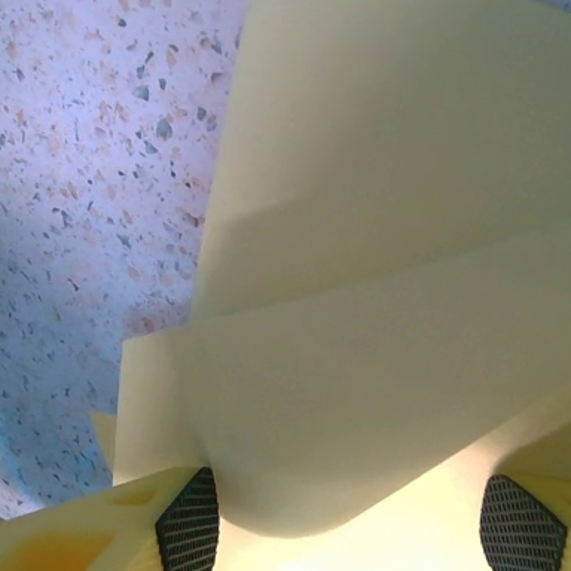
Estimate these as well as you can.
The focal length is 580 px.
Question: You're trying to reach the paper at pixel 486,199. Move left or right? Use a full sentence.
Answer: The lateral correction needed for the paper at pixel 486,199 is to the right.

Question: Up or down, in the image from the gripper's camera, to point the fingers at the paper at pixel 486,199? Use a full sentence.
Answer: Pointing the TCP at the paper at pixel 486,199 means moving it in the image up.

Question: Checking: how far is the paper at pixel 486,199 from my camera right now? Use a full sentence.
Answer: From the lens, the paper at pixel 486,199 is about 75 mm away.

